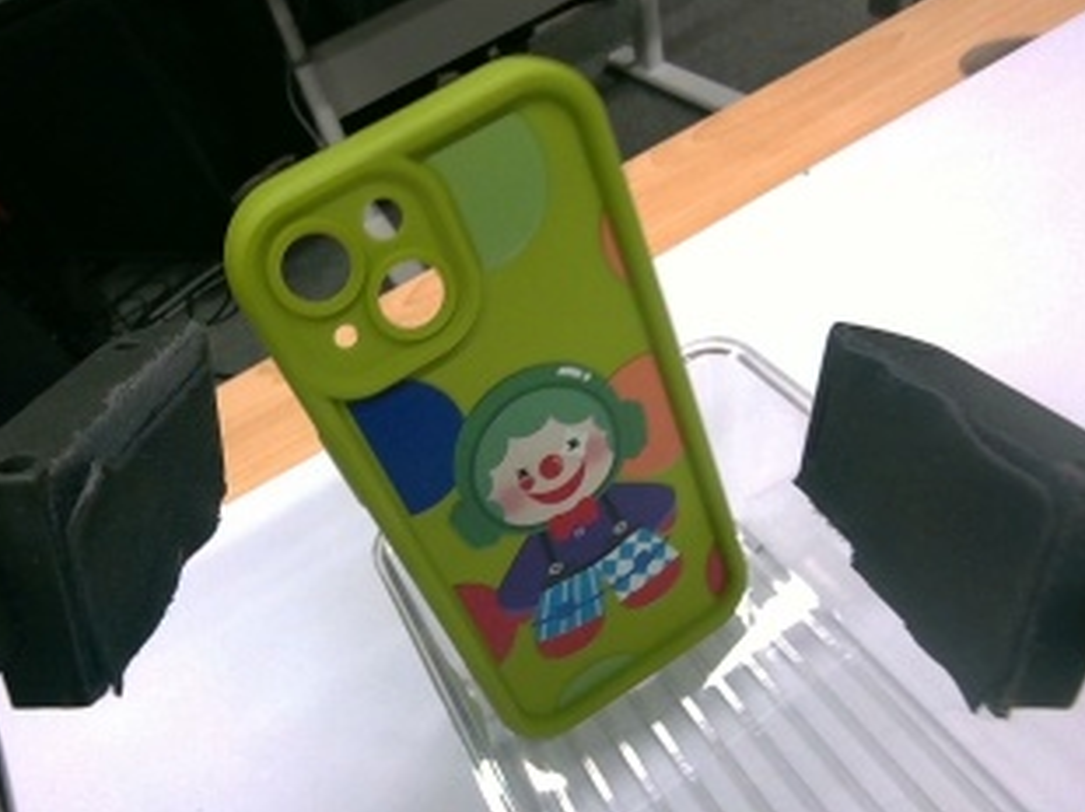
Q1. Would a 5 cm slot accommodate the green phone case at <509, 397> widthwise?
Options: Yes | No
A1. No

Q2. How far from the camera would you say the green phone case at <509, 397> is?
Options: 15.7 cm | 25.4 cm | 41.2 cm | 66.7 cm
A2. 15.7 cm

